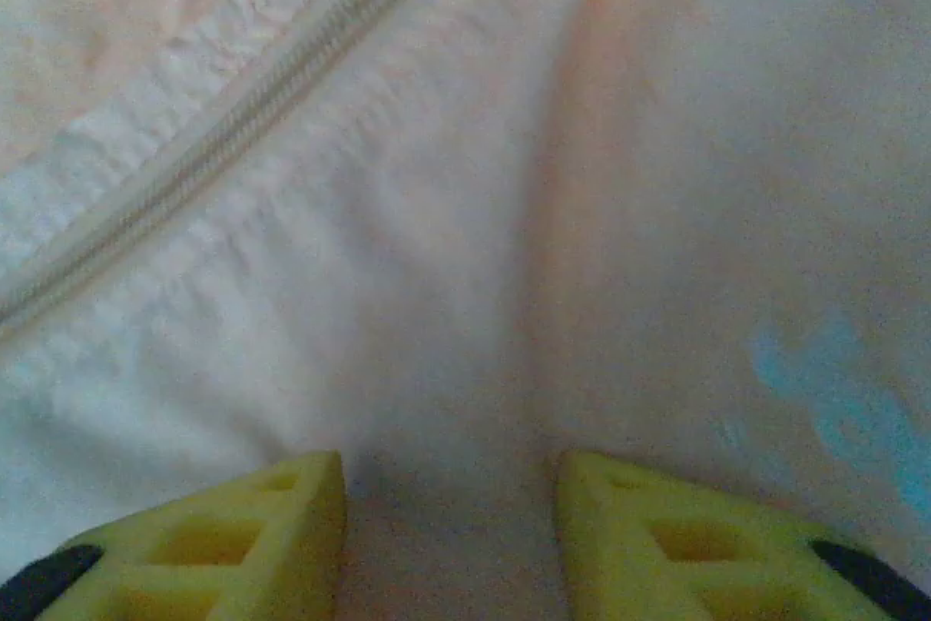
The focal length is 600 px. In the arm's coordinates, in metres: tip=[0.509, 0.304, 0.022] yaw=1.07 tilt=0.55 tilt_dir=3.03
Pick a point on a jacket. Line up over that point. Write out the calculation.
Jacket: pixel (409, 268)
Spot straight below the gripper: (453, 477)
Gap right in the image ≈ -0.007 m
Gap up in the image ≈ 0.034 m
Image right, in the arm's axes = (cos(yaw), sin(yaw)) = (cos(1.07), sin(1.07)) = (0.480, 0.877)
Image up, in the arm's axes = (-sin(yaw), cos(yaw)) = (-0.877, 0.480)
Move = gap right * image right + gap up * image up = -0.007 * (0.480, 0.877) + 0.034 * (-0.877, 0.480) = (-0.033, 0.010) m
Goal = tip + move = (0.509, 0.304) + (-0.033, 0.010) = (0.476, 0.314) m
Length of the move = sqrt((-0.033)^2 + 0.010^2) = 0.034 m
Lined up before the move (within 0.02 m)? 0.034 >= 0.02, so no
